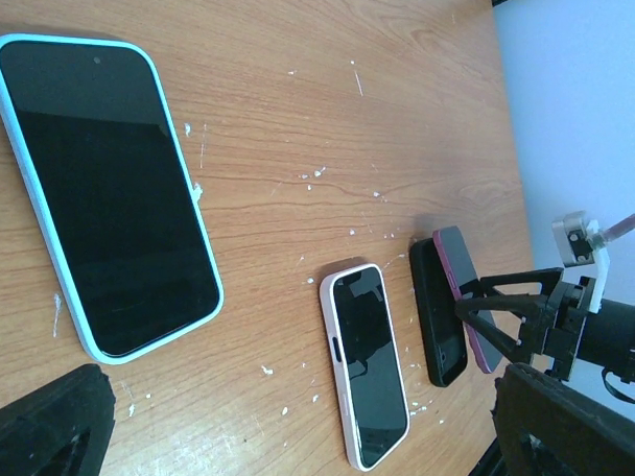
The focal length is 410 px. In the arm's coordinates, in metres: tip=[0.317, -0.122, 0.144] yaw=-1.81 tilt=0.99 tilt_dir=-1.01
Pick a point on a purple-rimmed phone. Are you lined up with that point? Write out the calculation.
Purple-rimmed phone: pixel (448, 239)
Spot straight below the gripper: (94, 360)
Offset right in the image ≈ 0.331 m
Offset up in the image ≈ 0.102 m
Image right, in the arm's axes = (cos(yaw), sin(yaw)) = (cos(-1.81), sin(-1.81)) = (-0.237, -0.972)
Image up, in the arm's axes = (-sin(yaw), cos(yaw)) = (0.972, -0.237)
Move = offset right × image right + offset up × image up = 0.331 × (-0.237, -0.972) + 0.102 × (0.972, -0.237) = (0.021, -0.346) m
New position = tip + move = (0.317, -0.122) + (0.021, -0.346) = (0.338, -0.468) m
Length of the move = √(0.021² + (-0.346)²) = 0.347 m
Lined up (within 0.02 m)? 0.347 ≥ 0.02, so no
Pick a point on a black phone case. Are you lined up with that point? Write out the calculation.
Black phone case: pixel (443, 337)
Spot straight below the gripper: (94, 360)
Offset right in the image ≈ 0.347 m
Offset up in the image ≈ 0.003 m
Image right, in the arm's axes = (cos(yaw), sin(yaw)) = (cos(-1.81), sin(-1.81)) = (-0.237, -0.972)
Image up, in the arm's axes = (-sin(yaw), cos(yaw)) = (0.972, -0.237)
Move = offset right × image right + offset up × image up = 0.347 × (-0.237, -0.972) + 0.003 × (0.972, -0.237) = (-0.079, -0.338) m
New position = tip + move = (0.317, -0.122) + (-0.079, -0.338) = (0.238, -0.460) m
Length of the move = √((-0.079)² + (-0.338)²) = 0.347 m
Lined up (within 0.02 m)? 0.347 ≥ 0.02, so no
